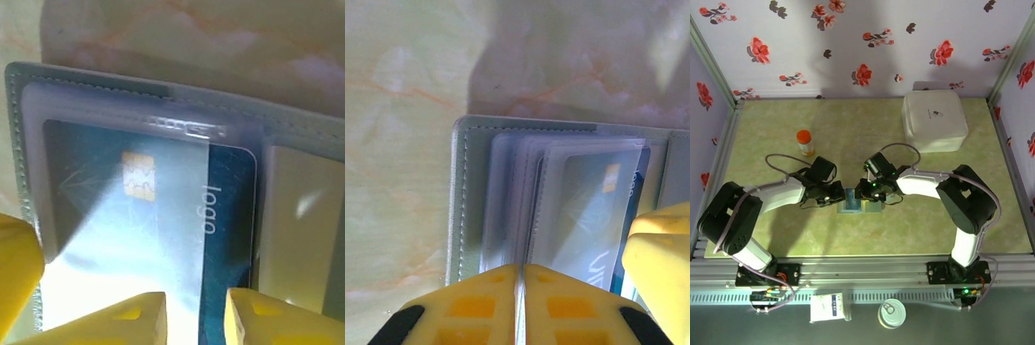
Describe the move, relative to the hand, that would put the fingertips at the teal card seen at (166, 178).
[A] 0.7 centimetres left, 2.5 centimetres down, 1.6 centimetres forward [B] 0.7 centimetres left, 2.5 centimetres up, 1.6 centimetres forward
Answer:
[B]
